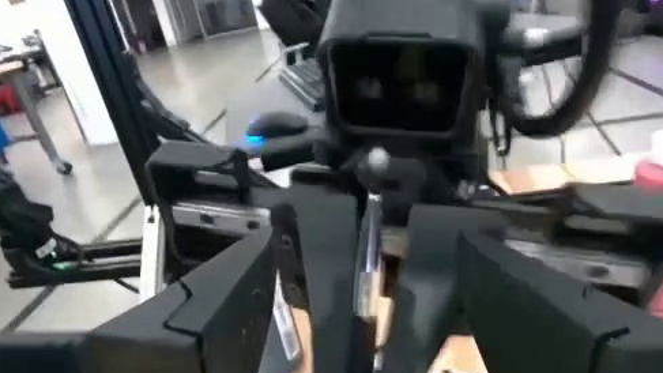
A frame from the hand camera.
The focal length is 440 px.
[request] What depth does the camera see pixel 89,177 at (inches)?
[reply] Around 139.3 inches
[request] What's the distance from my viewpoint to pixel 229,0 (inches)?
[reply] Around 208.5 inches
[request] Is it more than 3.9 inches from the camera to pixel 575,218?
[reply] Yes
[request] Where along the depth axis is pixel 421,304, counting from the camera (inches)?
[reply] Around 4.9 inches
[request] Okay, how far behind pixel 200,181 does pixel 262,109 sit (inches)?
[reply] Around 33.2 inches
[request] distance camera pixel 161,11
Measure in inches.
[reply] Around 203.9 inches
